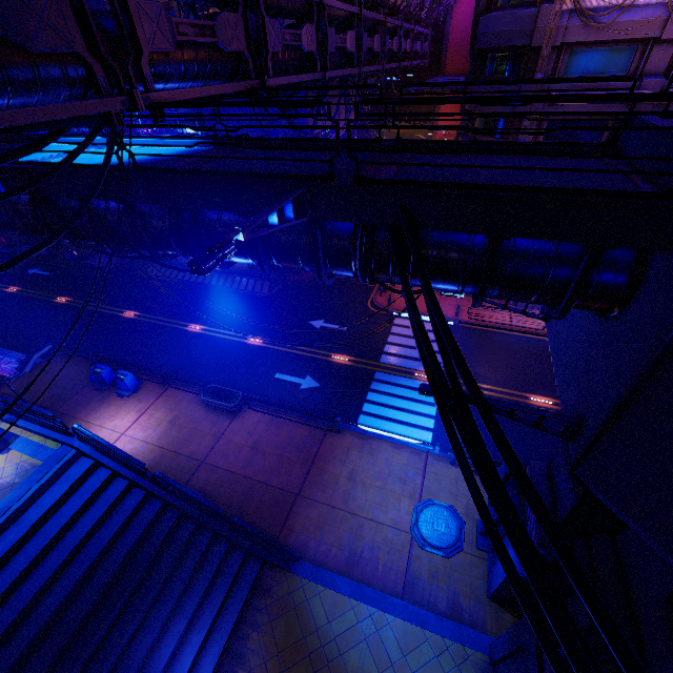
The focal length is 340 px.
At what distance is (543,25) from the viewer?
1650cm

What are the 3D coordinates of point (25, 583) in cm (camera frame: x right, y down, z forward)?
(-902, 716, 977)

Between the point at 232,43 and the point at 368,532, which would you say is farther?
the point at 368,532

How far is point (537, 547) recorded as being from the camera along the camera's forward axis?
31.9ft

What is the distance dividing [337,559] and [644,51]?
88.9 feet

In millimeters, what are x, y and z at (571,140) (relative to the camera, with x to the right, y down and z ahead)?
(13609, -11356, 19484)

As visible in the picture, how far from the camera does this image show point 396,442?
16438 mm

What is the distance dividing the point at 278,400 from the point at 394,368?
7235 mm

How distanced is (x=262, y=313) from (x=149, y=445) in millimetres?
11973

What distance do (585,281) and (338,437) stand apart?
1316 centimetres

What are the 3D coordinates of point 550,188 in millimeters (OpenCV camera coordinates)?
(3361, -2321, 5285)

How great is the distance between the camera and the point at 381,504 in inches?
559

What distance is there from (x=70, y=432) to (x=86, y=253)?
30956 millimetres

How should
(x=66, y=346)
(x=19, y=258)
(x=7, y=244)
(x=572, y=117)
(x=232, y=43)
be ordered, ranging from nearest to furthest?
1. (x=19, y=258)
2. (x=232, y=43)
3. (x=572, y=117)
4. (x=66, y=346)
5. (x=7, y=244)

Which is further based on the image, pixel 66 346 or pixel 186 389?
pixel 66 346

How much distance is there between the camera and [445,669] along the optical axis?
403 inches

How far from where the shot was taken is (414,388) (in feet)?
63.3

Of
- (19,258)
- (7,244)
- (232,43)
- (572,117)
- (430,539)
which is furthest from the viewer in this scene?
(7,244)

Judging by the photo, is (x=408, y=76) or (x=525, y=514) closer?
(x=525, y=514)

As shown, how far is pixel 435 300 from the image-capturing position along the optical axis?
207 inches

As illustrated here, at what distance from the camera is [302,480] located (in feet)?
49.7

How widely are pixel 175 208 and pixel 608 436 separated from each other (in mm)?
10335

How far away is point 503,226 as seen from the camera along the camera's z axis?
18.5 ft
